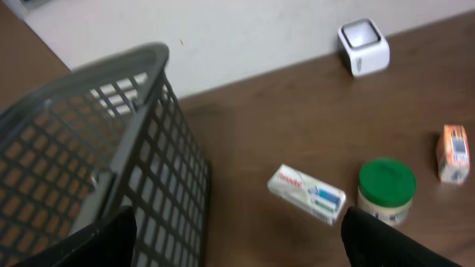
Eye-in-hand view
How far forward, along the gripper's axis, is the green-lidded jar from the tips of the jaws in meters? Reply in plain English.
Estimated 0.173 m.
Going 0.5 m along the direction the fingers point: short of the white Panadol box at x=312, y=195 still?
No
What lateral offset separates the small orange box at x=453, y=147 from the gripper's fingertips in meters? Reply in plain English.
Around 0.310 m right.
The green-lidded jar sideways from the fingers: how far in meters? Reply in plain English.
Best guess: 0.189 m right.
If we only count the gripper's forward direction, how far is the small orange box at x=453, y=147 from the fingertips in meters? Reply in plain English.
0.232 m more.
